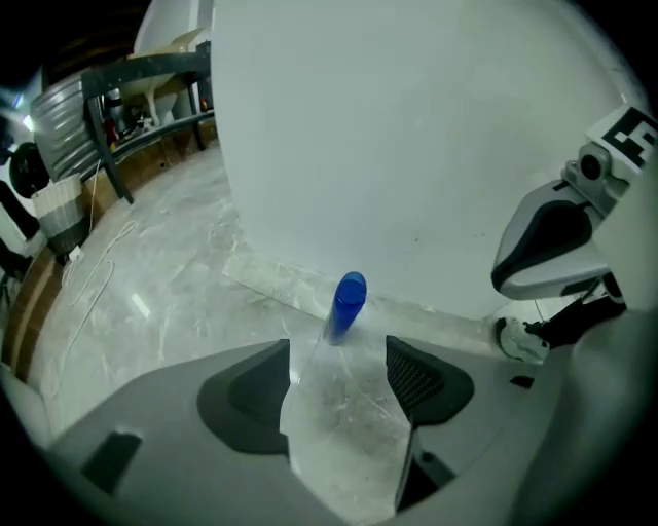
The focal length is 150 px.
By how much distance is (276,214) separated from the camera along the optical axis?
0.922ft

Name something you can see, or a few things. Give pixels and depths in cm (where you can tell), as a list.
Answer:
- metal rack [143,92]
- tub wall [411,135]: 13.4 cm
- bottle [348,299]

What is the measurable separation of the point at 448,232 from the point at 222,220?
0.623m

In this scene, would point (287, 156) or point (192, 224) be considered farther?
point (192, 224)

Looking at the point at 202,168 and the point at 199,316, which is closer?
the point at 199,316

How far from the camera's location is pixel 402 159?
0.521ft

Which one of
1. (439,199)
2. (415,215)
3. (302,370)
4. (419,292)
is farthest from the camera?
(419,292)

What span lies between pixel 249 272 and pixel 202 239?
0.228 m

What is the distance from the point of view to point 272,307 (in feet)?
1.028

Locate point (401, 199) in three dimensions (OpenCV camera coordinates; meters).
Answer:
(0.093, -0.090, 0.197)

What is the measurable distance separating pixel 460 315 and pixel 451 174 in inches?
15.02

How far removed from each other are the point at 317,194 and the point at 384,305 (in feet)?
0.920

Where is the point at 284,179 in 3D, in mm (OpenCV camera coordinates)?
(-79, -135, 221)

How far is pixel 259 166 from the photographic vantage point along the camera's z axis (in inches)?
8.39

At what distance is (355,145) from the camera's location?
0.161m

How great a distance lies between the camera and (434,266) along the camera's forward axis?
264mm

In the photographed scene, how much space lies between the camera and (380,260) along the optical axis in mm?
293

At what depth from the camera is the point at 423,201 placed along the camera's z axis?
189 millimetres
